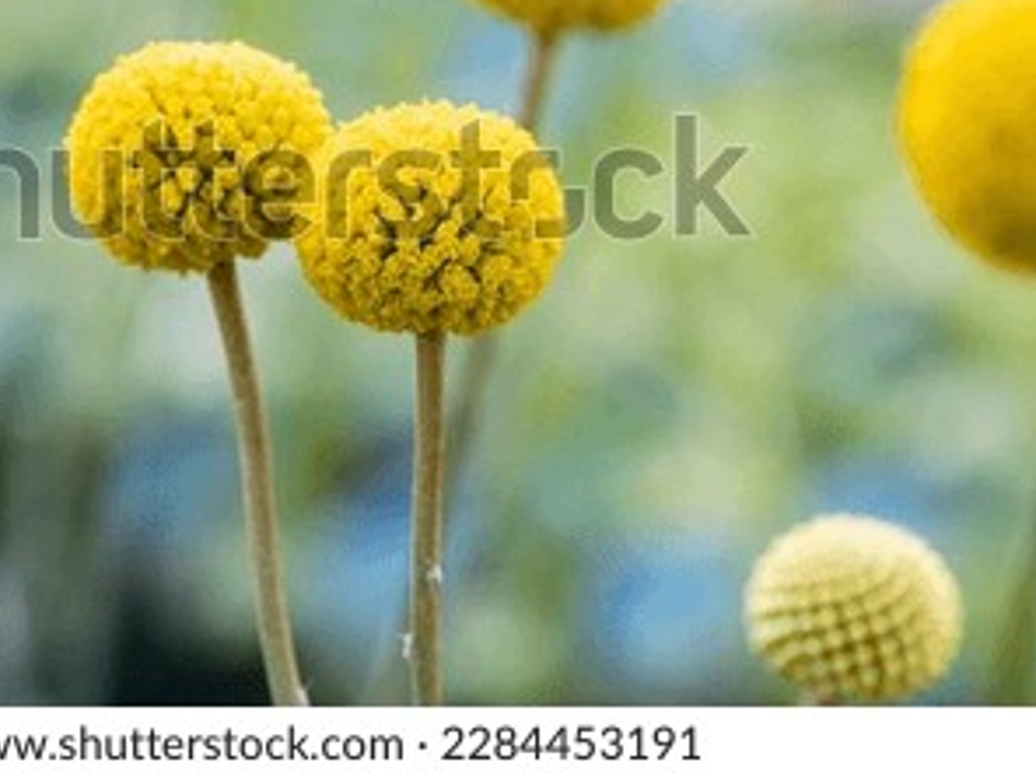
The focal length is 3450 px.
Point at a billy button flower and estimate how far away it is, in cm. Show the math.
Position in the image: (208, 211)
Endpoints: (173, 43), (292, 701)
Span in the image = √((292 − 173)² + (701 − 43)²) = 669 px
Physical span ≈ 6.7 cm
Distance = focal length × physical span ÷ span in the image = 3450 × 6.7 ÷ 669 = 34.6 cm
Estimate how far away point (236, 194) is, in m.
0.34
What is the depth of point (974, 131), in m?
0.33
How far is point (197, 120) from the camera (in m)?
0.34
